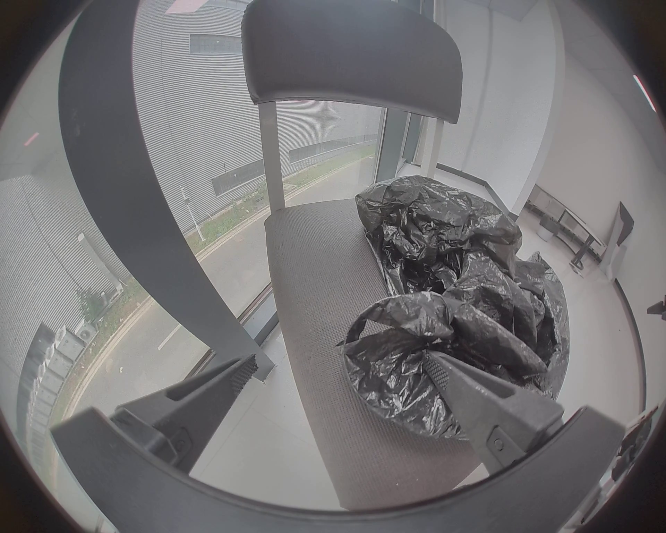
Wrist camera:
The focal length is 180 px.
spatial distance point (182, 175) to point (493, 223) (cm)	43.8
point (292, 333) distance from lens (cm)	13.9
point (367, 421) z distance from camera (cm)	9.4
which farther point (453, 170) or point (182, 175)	point (453, 170)
